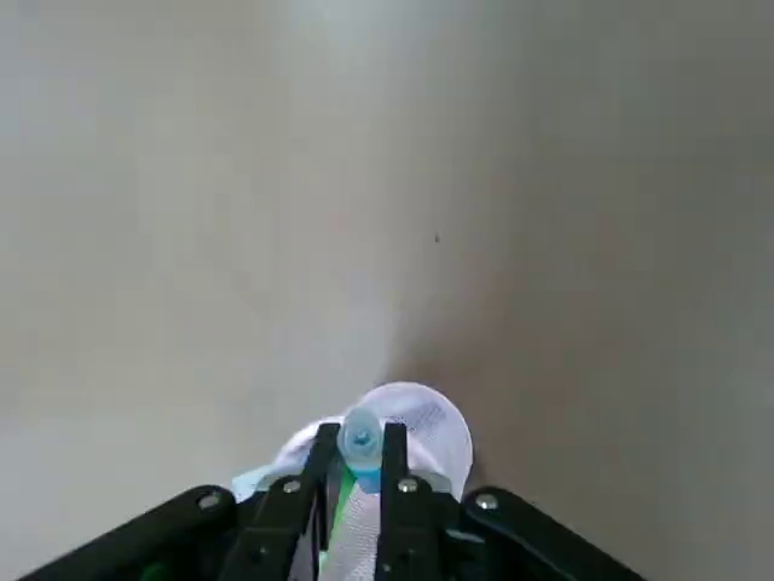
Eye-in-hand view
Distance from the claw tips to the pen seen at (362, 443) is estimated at 1 centimeter.
